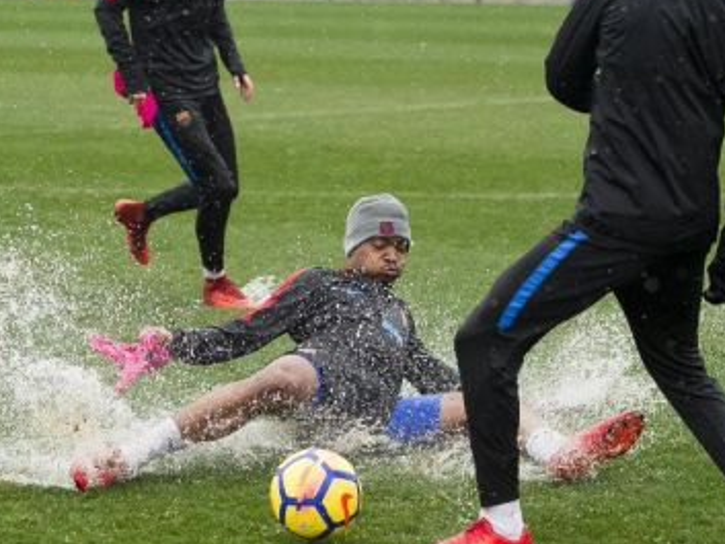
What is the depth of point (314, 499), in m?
6.29
